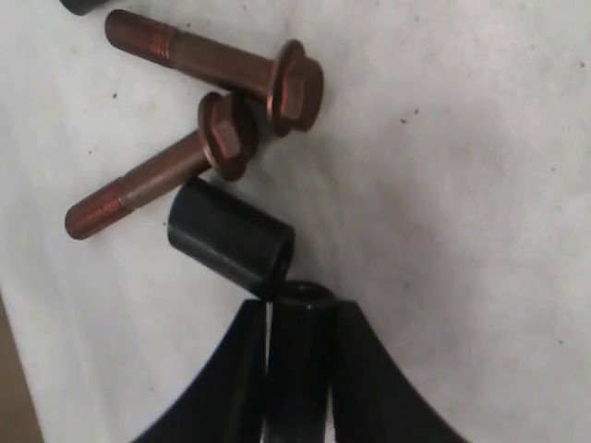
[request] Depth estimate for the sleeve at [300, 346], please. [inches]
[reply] 3.9 inches.
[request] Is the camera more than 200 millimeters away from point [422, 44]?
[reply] No.
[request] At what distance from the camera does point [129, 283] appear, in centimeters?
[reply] 14.9 centimeters.
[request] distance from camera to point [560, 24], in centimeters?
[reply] 11.1 centimeters.
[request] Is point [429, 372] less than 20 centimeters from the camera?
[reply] Yes.
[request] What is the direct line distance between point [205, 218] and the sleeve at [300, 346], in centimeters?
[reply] 4.2 centimeters.
